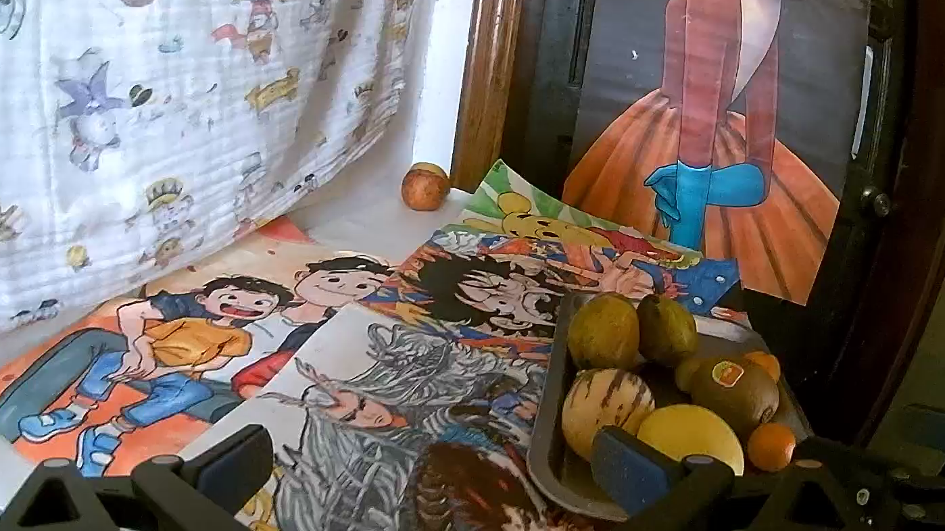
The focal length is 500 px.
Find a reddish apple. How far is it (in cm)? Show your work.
Location: (426, 186)
Endpoints: (402, 182), (449, 192)
Apparent size = √((449 - 402)² + (192 - 182)²) = 48 px
Physical size ≈ 6.9 cm
Depth = focal length · physical size / apparent size = 500 · 6.9 / 48 = 71.9 cm
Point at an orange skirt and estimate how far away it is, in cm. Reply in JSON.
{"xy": [754, 236], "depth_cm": 86.3}
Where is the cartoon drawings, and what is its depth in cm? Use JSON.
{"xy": [171, 352], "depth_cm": 29.5}
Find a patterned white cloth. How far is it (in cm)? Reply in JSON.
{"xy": [124, 41], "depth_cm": 23.2}
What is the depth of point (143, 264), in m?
0.311
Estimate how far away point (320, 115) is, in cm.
49.5
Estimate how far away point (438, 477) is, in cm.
22.7
